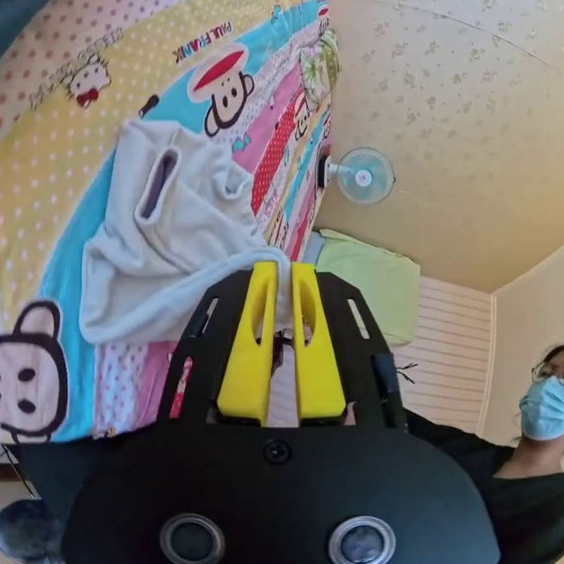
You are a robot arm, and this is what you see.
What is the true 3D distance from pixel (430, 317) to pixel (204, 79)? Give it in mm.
2670
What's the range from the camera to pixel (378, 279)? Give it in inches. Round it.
85
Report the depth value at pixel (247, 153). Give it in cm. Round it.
49
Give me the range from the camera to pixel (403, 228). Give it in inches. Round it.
74
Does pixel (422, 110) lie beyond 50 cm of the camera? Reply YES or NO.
YES
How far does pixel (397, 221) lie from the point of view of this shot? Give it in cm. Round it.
183
